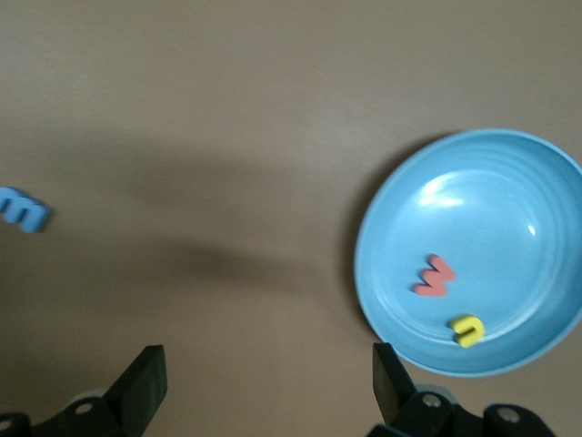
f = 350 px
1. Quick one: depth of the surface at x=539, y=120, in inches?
That's 10.8in.
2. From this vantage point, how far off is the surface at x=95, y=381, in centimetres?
About 29.8cm.
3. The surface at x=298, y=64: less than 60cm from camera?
Yes
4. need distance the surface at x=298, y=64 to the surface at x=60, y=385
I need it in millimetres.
Around 329mm.
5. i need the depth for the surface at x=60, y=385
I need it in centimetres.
Depth: 29.7cm.
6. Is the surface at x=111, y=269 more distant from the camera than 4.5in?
Yes
